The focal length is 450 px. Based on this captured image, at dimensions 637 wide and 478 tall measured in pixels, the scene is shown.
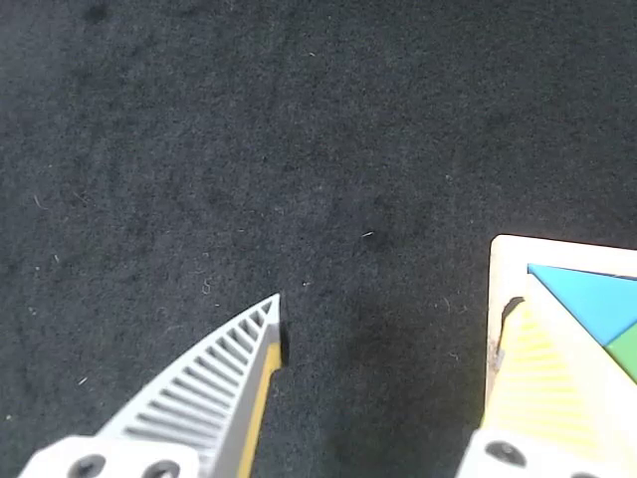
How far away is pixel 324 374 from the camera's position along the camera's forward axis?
0.155m

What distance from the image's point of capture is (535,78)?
0.628 feet

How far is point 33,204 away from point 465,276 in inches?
6.80

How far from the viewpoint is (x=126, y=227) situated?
18.0cm

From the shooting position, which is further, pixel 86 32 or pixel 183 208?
pixel 86 32

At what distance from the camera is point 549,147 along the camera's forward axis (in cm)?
18.0

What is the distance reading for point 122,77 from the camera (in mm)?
208

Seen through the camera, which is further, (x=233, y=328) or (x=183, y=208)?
(x=183, y=208)

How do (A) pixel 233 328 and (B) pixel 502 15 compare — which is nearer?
(A) pixel 233 328

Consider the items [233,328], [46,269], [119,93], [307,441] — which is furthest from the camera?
[119,93]

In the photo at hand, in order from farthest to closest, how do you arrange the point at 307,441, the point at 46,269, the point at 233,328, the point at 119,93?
the point at 119,93
the point at 46,269
the point at 307,441
the point at 233,328

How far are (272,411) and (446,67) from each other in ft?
0.513

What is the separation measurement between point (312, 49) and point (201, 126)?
2.43 inches

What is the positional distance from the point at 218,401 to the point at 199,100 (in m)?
0.146

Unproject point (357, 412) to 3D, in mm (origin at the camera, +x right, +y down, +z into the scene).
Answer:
(17, 59, 150)

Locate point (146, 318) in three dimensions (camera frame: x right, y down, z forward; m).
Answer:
(-0.059, 0.031, 0.166)

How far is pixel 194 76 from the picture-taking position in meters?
0.205

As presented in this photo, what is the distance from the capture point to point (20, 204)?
187 mm

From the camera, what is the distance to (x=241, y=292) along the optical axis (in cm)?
16.7

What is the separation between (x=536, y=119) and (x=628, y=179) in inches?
1.60

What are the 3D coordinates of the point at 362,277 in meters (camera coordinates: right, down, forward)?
(0.020, 0.016, 0.166)

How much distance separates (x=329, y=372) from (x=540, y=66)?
155 mm

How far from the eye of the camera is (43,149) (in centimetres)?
19.6
